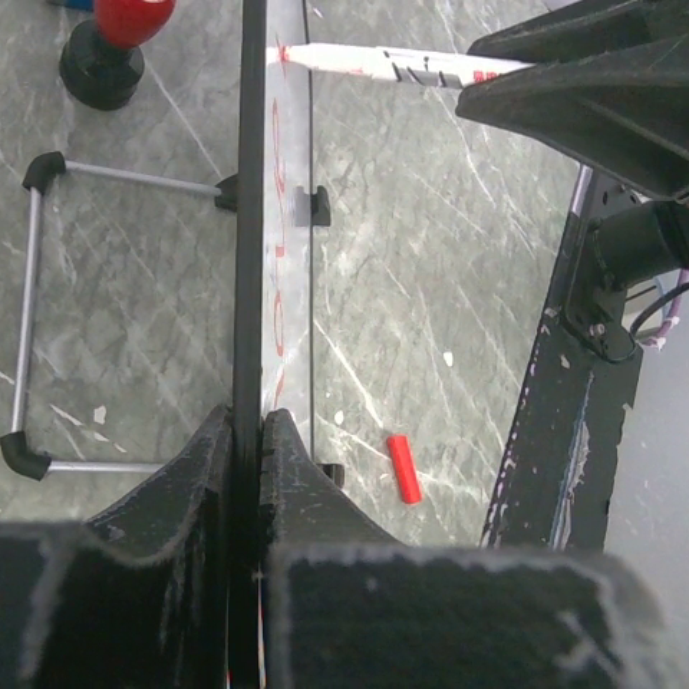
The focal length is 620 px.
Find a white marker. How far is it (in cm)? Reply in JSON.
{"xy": [422, 68], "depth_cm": 19.2}
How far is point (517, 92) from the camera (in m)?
0.185
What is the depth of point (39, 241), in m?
0.298
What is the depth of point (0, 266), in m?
0.286
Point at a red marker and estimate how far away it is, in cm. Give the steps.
Pixel: (396, 444)
Opposite edges: (395, 435), (413, 503)
Apparent size = √((413 - 395)² + (503 - 435)²) = 70 px
True size ≈ 4.2 cm
Depth = focal length × true size / apparent size = 620 × 4.2 / 70 = 37.2 cm
